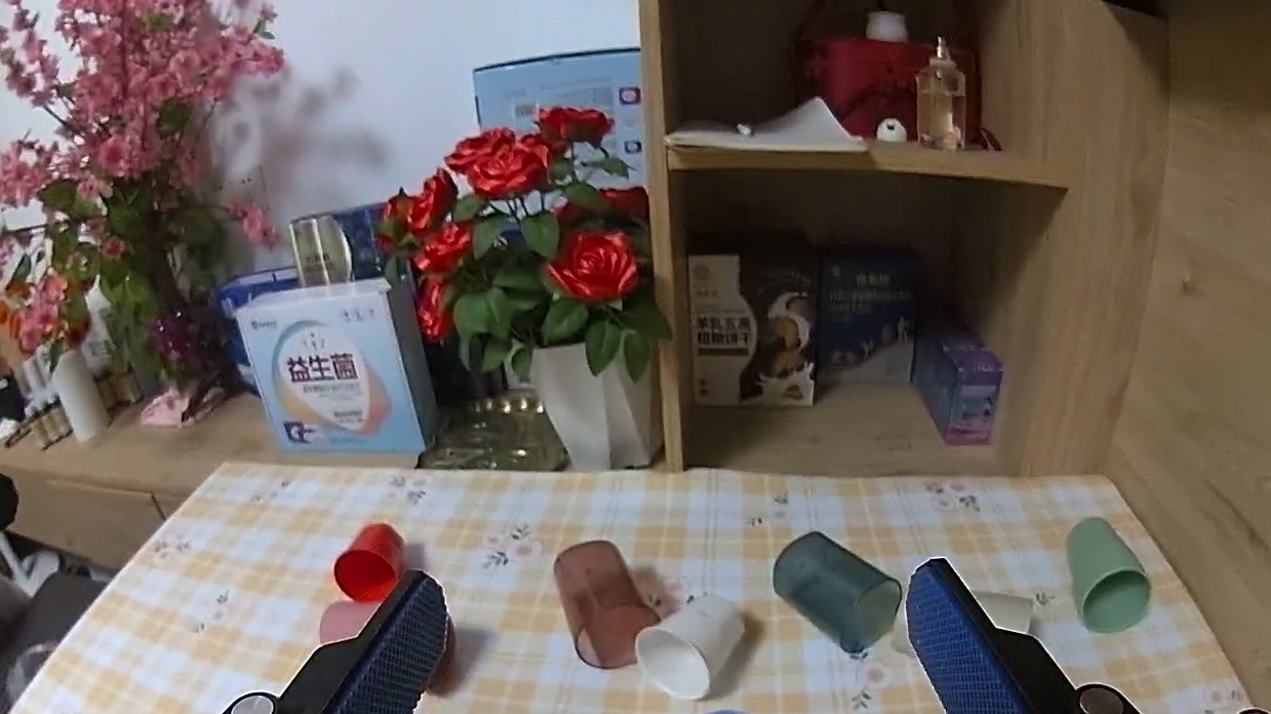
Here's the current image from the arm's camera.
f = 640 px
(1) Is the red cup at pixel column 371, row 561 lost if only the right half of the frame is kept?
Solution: yes
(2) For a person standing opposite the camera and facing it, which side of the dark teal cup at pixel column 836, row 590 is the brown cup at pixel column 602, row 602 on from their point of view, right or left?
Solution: right
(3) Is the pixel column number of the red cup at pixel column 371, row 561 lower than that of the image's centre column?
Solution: yes
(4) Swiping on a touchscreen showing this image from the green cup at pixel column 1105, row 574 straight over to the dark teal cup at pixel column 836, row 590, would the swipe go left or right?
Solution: left
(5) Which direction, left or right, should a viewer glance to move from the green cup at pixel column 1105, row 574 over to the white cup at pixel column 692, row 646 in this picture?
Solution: left
